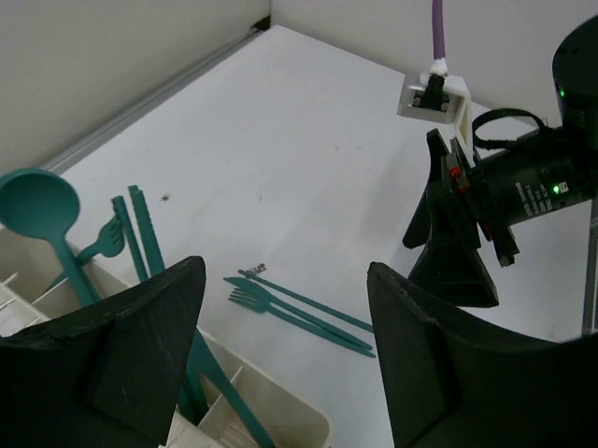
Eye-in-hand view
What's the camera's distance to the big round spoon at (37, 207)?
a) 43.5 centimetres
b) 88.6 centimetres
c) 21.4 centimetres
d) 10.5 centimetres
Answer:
c) 21.4 centimetres
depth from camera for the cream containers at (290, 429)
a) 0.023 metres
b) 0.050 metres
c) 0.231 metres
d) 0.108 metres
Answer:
c) 0.231 metres
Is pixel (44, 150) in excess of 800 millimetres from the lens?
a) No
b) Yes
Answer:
a) No
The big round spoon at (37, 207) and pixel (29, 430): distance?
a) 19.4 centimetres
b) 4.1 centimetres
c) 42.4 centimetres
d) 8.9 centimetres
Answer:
a) 19.4 centimetres
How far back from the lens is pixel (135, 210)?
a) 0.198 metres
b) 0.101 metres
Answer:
a) 0.198 metres
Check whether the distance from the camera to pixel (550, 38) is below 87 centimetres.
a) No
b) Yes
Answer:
b) Yes
